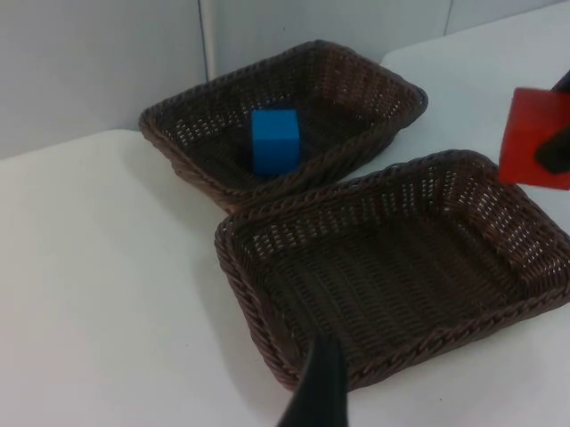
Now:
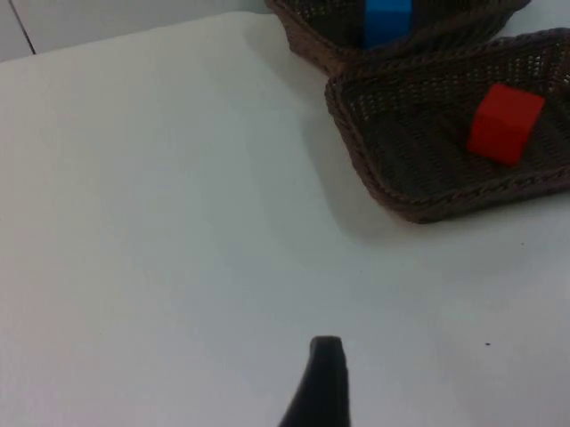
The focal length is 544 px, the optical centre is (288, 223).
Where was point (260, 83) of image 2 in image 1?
[143, 217]
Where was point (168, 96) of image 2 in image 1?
[34, 243]
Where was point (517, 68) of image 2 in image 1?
[412, 193]
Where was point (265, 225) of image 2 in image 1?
[156, 409]
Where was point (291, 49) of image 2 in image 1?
[177, 174]
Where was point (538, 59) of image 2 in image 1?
[431, 181]
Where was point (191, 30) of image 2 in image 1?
[60, 156]
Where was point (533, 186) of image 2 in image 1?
[446, 346]
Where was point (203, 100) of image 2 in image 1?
[77, 245]
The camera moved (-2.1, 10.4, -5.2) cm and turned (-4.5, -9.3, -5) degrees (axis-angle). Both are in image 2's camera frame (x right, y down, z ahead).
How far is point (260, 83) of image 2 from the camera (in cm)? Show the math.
Same point in image 1: (143, 217)
Lens distortion: small
Without the rotation = (143, 217) rotated by (4.5, 9.3, 5) degrees = (237, 166)
Shift in y = 166 - 83 = 83 px
Pixels from centre = 166 - 223 = -57 px
Depth = (focal length · move down - pixels from centre · move ahead) / shift = (544 · 10.4 - (-57) · (-5.2)) / 83 = (5657.6 - 296.4) / 83 = 5361.2 / 83 = 64.6 cm
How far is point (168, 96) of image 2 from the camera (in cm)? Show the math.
Same point in image 1: (34, 243)
Lens distortion: small
Without the rotation = (34, 243) rotated by (4.5, 9.3, 5) degrees = (136, 183)
Shift in y = 183 - 96 = 87 px
Pixels from centre = 183 - 223 = -40 px
Depth = (focal length · move down - pixels from centre · move ahead) / shift = (544 · 10.4 - (-40) · (-5.2)) / 87 = (5657.6 - 208) / 87 = 5449.6 / 87 = 62.6 cm
